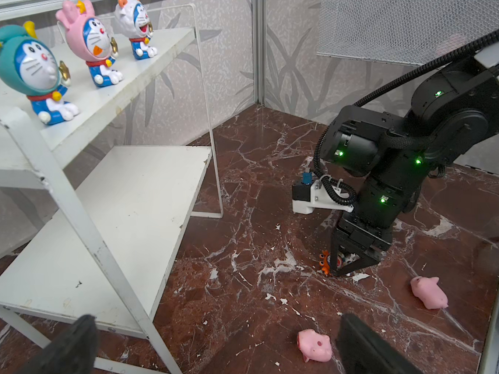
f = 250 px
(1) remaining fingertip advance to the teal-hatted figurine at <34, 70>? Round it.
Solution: ~0.08 metres
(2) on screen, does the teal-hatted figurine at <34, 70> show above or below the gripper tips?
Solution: Above
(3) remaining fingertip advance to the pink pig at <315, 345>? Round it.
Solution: ~0.14 metres
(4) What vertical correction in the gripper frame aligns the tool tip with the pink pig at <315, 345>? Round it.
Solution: 0.23 metres down
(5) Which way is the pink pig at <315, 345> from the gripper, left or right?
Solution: Right
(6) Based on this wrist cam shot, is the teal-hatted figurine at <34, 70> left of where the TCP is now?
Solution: Yep
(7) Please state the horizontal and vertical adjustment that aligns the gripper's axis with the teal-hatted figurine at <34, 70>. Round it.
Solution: 0.09 metres to the left and 0.08 metres up
